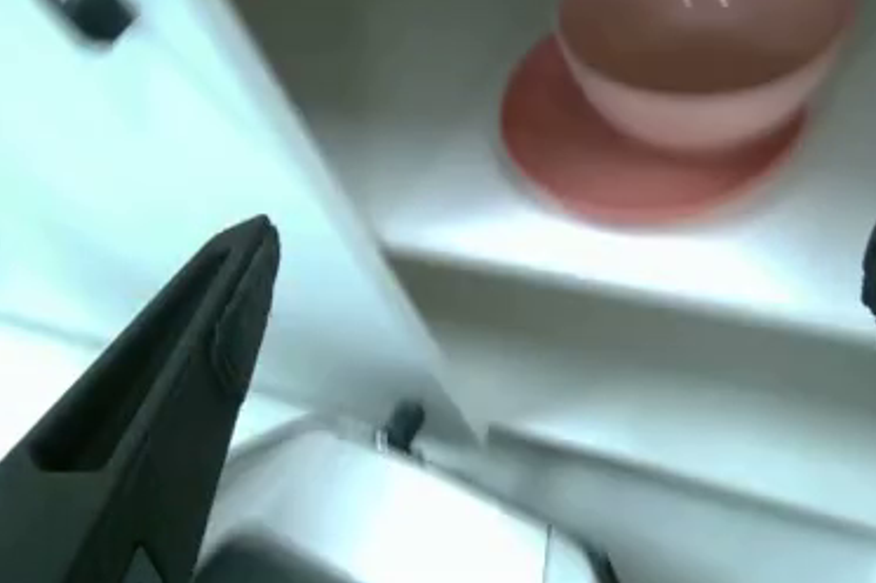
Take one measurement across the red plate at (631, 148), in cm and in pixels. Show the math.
True size ≈ 14.5 cm
Endpoints: (501, 109), (751, 185)
Size in the image = √((751 − 501)² + (185 − 109)²) = 261 px
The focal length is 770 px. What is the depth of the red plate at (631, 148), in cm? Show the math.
Distance = focal length × true size ÷ size in the image = 770 × 14.5 ÷ 261 = 42.8 cm
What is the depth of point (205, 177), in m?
0.372
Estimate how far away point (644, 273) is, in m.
0.384
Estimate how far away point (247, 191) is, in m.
0.374
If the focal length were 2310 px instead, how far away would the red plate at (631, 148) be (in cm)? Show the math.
Distance = focal length × true size ÷ size in the image = 2310 × 14.5 ÷ 261 = 128.3 cm
